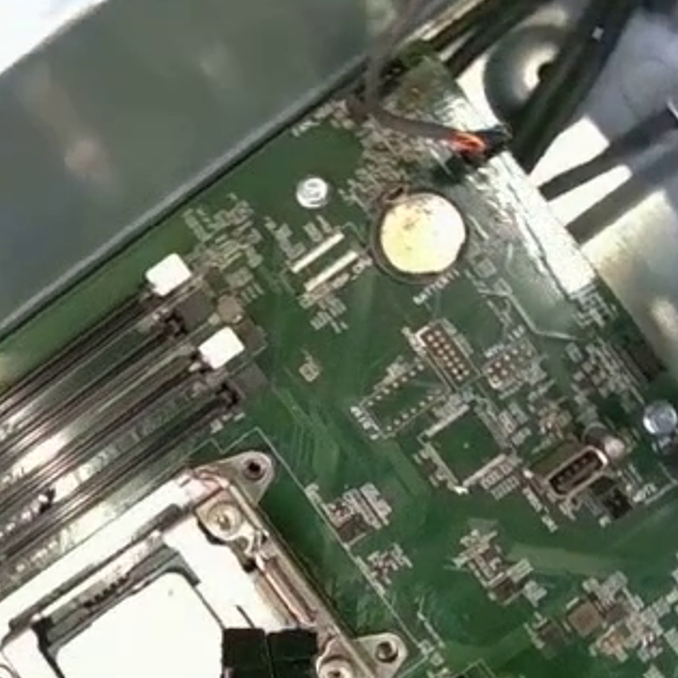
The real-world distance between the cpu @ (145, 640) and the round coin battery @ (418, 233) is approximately 11.7 cm.
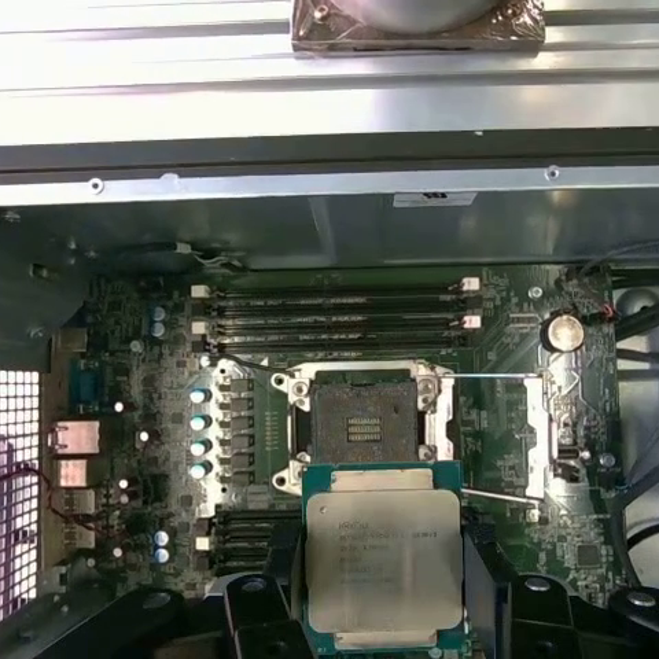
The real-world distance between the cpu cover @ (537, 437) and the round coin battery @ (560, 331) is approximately 6.0 cm.
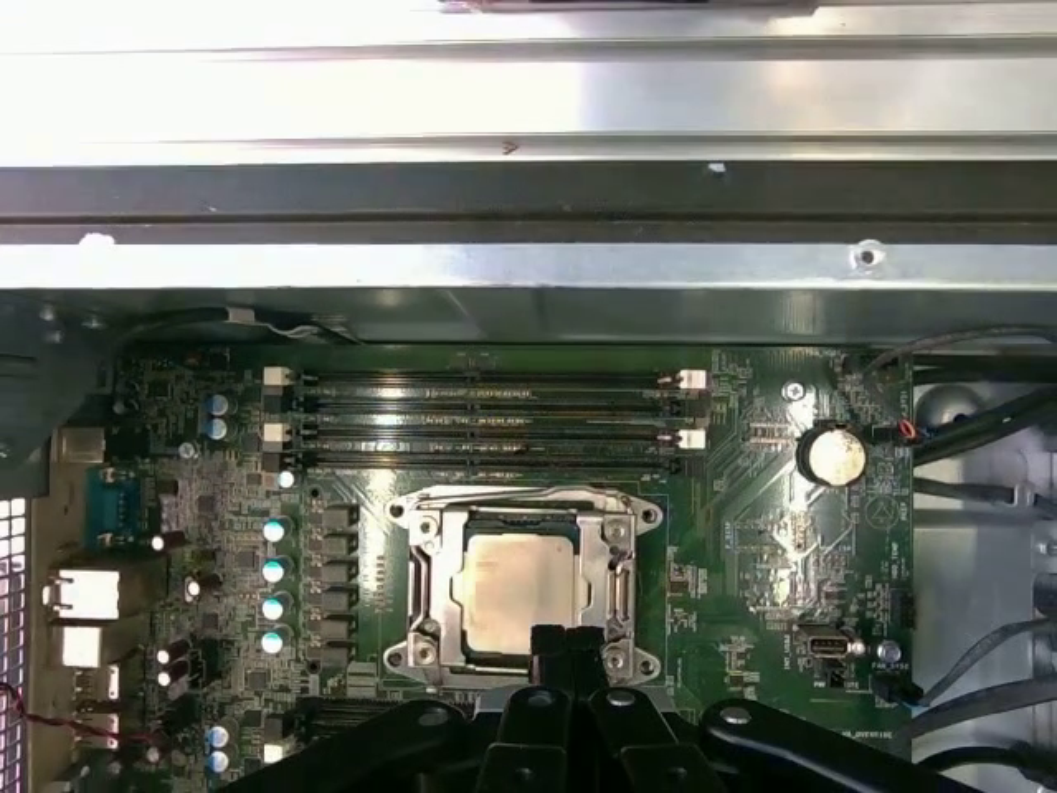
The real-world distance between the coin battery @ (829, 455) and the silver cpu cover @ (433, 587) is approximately 15.1 cm.
